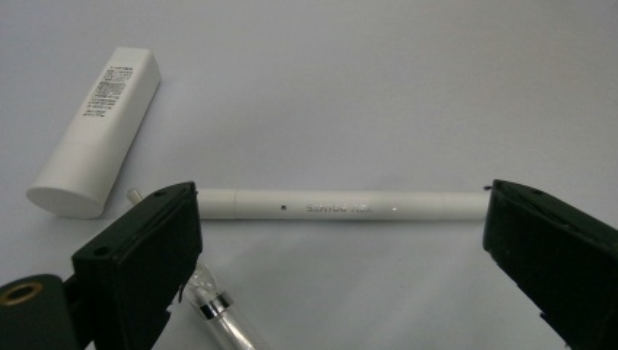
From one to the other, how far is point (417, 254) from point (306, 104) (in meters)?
0.099

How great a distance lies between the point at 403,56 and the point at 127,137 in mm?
174

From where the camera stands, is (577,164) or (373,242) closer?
(373,242)

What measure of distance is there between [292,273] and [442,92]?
14.5 centimetres

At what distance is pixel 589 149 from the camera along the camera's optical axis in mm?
181

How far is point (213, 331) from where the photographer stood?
0.374 ft

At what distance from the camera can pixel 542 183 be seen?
165 mm

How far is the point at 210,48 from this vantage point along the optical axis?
200 millimetres

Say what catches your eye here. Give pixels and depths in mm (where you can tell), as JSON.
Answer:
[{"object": "white tube", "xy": [98, 131], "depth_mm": 132}, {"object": "clear pen", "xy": [219, 321]}, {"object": "white pen", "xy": [343, 206], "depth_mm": 140}]

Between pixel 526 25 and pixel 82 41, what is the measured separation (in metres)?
0.321

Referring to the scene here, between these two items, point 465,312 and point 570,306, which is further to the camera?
point 465,312

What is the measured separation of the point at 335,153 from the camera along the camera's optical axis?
0.536 feet

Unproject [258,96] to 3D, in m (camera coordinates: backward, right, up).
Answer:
(-0.180, -0.029, 0.045)

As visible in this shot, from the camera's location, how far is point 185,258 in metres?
0.081

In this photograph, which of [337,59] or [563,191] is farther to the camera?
[337,59]

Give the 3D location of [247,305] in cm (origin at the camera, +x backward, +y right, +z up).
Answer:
(-12.0, -2.4, -5.0)

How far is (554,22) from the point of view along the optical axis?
256mm

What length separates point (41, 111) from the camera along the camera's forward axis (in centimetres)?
16.1
